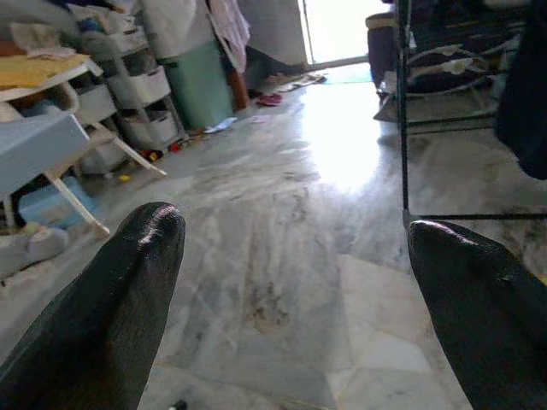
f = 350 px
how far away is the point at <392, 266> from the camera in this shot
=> 43.0 inches.
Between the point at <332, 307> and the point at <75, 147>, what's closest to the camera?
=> The point at <75, 147>.
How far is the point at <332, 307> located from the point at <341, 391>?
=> 9.4 inches.
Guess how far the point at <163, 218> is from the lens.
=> 3.4 inches.
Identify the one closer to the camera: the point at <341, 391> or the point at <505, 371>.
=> The point at <505, 371>.
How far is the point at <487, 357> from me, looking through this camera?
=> 2.7 inches.
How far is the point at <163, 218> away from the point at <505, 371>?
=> 3.1 inches.
